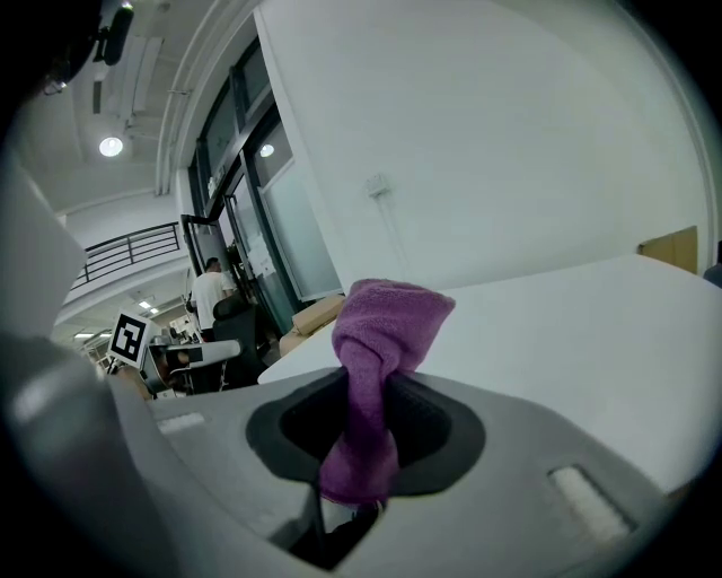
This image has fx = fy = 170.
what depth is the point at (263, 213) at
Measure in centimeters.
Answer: I'd estimate 160.3 cm.
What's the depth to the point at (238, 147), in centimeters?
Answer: About 141.5 cm from the camera.
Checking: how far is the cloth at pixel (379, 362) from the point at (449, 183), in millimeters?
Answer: Around 706 mm.
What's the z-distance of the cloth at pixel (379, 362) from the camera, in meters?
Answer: It's 0.094 m away.
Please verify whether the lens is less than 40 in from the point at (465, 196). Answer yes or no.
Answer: yes
